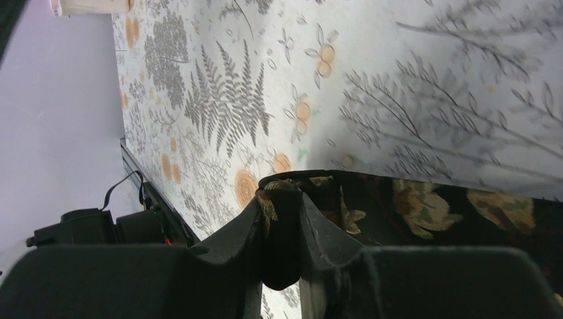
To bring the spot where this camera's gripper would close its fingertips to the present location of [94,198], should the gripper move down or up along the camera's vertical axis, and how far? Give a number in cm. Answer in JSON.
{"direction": "down", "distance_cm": 6.3}

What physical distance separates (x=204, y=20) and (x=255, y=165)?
13.6 cm

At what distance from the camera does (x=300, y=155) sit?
0.183m

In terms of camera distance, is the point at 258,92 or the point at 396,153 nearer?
the point at 396,153

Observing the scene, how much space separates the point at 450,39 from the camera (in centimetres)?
10.7

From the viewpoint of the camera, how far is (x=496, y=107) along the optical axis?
0.099 metres

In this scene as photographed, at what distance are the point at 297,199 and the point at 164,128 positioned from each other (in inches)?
12.33

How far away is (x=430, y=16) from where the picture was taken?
0.110 m

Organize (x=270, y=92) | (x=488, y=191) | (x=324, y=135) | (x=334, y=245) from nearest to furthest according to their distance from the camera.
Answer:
1. (x=334, y=245)
2. (x=488, y=191)
3. (x=324, y=135)
4. (x=270, y=92)

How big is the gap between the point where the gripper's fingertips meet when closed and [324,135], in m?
0.044

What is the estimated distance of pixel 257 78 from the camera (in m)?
0.204

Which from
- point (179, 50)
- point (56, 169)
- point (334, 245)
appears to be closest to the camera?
point (334, 245)

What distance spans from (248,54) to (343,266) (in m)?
0.192

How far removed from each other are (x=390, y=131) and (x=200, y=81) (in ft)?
0.669

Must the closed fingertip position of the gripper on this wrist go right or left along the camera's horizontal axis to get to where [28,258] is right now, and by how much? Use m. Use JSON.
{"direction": "left", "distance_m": 0.029}

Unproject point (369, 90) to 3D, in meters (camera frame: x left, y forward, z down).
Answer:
(-0.041, 0.137, -0.034)

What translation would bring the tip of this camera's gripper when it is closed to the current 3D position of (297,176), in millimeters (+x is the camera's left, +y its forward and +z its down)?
(-8, 3, -11)

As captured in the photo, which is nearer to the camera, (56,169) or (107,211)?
(107,211)

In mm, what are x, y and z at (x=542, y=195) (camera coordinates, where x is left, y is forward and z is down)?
(-85, 94, 11)

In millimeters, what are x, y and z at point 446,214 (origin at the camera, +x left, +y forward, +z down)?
(-64, 112, 20)

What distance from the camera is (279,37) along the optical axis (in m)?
0.178

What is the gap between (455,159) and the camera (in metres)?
0.113

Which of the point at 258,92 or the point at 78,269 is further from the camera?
the point at 258,92

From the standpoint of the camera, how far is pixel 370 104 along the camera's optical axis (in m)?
0.138

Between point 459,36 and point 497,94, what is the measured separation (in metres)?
0.025

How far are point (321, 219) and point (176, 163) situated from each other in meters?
0.306

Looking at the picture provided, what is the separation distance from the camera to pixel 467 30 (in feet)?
0.334
